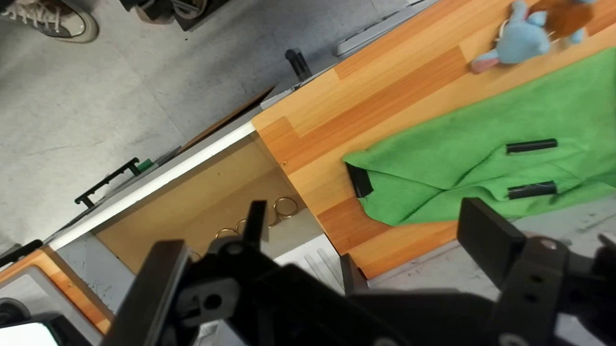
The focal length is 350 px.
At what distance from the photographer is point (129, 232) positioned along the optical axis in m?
0.54

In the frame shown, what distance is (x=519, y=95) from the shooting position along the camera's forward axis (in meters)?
0.40

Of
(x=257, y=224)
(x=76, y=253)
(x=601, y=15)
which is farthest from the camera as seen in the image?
(x=76, y=253)

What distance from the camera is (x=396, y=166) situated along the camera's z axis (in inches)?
16.21

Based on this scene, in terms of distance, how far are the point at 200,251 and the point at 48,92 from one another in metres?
0.79

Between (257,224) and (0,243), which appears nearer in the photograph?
(257,224)

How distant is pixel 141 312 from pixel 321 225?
36.8cm

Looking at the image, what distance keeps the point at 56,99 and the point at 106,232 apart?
685 mm

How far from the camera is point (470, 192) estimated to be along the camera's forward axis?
0.43 metres

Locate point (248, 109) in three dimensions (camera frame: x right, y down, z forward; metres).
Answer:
(-0.139, -0.148, 0.797)

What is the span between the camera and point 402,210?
0.43 m

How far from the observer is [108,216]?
0.49 metres

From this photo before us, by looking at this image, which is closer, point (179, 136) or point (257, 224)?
point (257, 224)

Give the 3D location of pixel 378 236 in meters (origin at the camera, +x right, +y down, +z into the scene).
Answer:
(0.090, 0.080, 0.457)

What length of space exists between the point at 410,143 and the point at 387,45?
11.2 cm

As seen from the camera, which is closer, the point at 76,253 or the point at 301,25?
the point at 76,253

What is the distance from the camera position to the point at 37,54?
95.7 centimetres

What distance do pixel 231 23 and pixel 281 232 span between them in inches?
25.32

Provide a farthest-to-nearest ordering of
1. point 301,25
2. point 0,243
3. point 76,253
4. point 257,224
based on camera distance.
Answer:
point 0,243 → point 301,25 → point 76,253 → point 257,224

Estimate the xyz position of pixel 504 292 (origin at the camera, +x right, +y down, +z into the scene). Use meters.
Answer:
(0.048, 0.029, 0.088)

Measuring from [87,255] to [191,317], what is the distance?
0.51 meters

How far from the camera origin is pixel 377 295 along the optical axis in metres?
0.10

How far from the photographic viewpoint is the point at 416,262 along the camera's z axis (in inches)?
18.44
